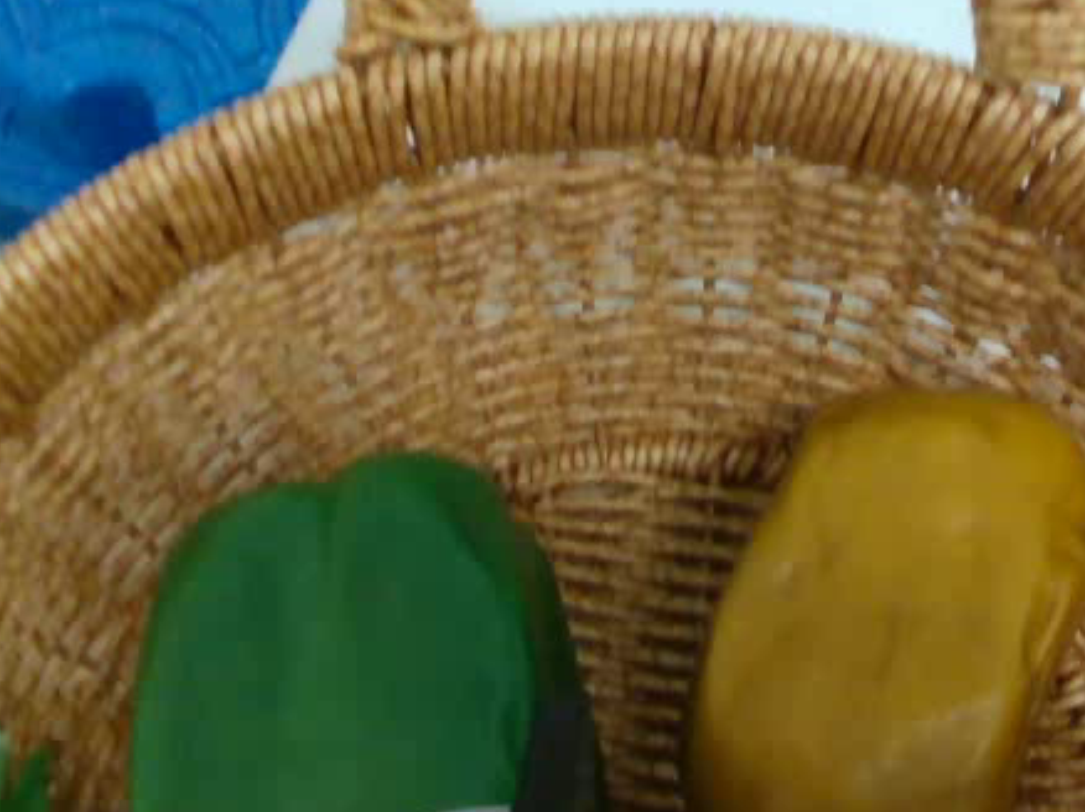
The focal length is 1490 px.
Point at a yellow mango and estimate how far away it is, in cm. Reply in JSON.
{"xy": [897, 677], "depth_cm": 21.6}
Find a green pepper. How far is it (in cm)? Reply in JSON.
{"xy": [328, 689], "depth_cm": 21.0}
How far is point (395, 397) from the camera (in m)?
0.268
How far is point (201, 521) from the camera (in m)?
0.229
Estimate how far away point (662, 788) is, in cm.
25.9
